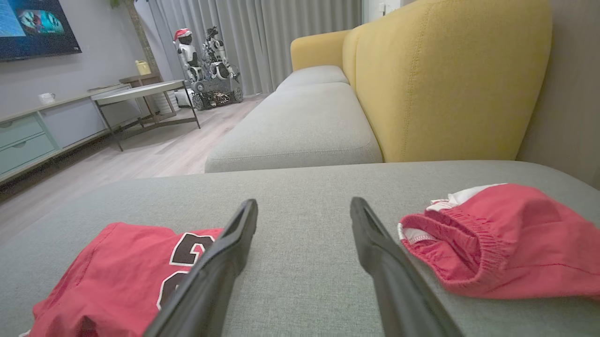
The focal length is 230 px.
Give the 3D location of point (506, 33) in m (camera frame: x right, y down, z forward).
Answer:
(0.400, -0.299, 0.426)

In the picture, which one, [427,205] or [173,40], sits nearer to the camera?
[427,205]

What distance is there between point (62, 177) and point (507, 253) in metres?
2.550

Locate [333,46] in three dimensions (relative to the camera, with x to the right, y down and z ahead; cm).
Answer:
(37.1, -155.3, 252.5)

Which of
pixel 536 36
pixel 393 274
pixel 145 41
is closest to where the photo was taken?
pixel 393 274

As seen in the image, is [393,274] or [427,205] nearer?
[393,274]

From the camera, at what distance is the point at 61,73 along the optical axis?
2056 millimetres

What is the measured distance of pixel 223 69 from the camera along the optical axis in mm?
3213

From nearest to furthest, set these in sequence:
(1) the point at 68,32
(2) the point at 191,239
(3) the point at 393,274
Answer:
1. (3) the point at 393,274
2. (2) the point at 191,239
3. (1) the point at 68,32

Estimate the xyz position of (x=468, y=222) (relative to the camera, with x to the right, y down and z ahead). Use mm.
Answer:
(168, 35, 227)

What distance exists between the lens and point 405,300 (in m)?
0.062

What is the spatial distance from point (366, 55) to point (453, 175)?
2.598 ft

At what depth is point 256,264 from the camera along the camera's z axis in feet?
0.914

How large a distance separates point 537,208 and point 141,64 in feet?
11.799

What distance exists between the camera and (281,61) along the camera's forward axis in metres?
3.498

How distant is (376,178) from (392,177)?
1.13 inches

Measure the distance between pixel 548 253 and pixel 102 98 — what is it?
2.588m

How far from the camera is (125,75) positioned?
2.719 meters

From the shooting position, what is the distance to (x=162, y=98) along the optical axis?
2.940m

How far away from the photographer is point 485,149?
1.793 ft

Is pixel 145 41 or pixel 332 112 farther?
pixel 145 41

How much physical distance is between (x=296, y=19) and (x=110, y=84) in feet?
8.216

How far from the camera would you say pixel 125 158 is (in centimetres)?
187.2
